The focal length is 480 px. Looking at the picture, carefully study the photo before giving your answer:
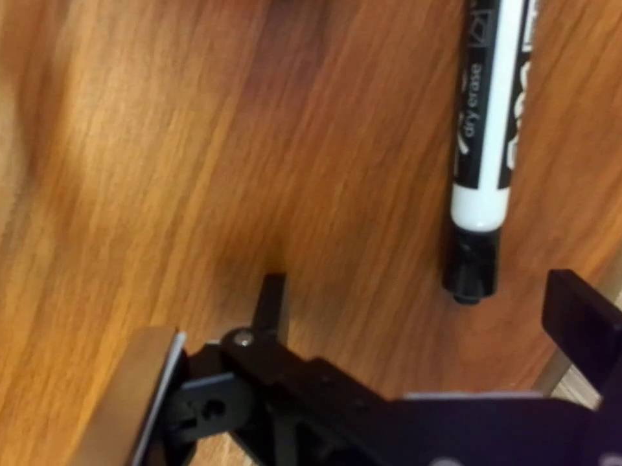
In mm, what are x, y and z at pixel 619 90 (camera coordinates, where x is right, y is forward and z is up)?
(99, 148, 46)

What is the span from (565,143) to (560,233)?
0.033 metres

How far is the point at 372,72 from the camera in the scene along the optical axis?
0.139 meters

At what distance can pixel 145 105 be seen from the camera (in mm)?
136

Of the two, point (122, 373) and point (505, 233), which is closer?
point (122, 373)

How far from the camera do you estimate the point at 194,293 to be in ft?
0.523

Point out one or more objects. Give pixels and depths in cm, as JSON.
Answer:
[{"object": "marker", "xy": [491, 116], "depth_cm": 13.4}]

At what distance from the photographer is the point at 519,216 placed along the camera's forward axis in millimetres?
161

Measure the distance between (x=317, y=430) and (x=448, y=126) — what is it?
0.101 m

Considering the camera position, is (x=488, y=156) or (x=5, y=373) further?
(x=5, y=373)

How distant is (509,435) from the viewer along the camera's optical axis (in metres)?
0.085

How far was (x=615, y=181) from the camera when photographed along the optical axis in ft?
0.523

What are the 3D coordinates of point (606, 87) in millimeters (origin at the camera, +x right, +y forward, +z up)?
(95, 148, 47)

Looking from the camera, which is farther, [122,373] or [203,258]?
[203,258]

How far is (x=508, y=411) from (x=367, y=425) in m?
0.031

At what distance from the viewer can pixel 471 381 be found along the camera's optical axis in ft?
0.611

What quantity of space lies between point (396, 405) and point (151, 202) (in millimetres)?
97

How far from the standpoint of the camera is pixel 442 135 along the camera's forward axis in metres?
0.148
